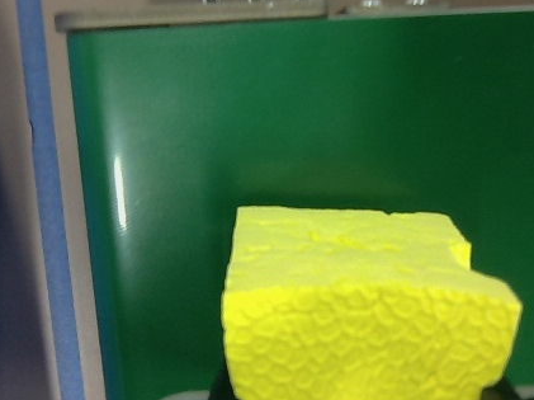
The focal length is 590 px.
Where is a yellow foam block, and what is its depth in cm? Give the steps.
Pixel: (365, 334)
Opposite edges: (225, 329), (515, 329)
Span in the image = 515 − 225 = 290 px
Actual span ≈ 5.5 cm
Distance = focal length × actual span ÷ span in the image = 590 × 5.5 ÷ 290 = 11.2 cm
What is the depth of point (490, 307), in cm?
11.0
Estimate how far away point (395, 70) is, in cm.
18.1
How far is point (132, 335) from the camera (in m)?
0.184
